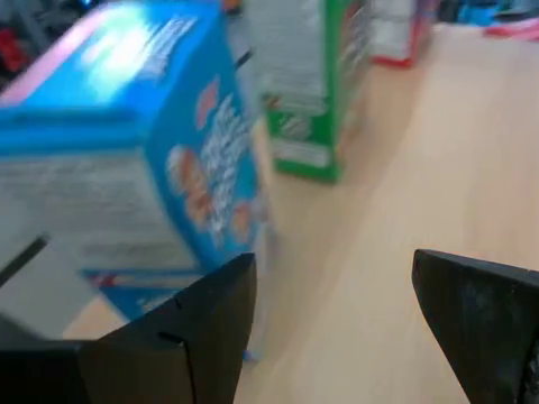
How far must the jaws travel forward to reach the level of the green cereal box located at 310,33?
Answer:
81 millimeters
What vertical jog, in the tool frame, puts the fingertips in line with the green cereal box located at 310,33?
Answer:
73 millimeters up
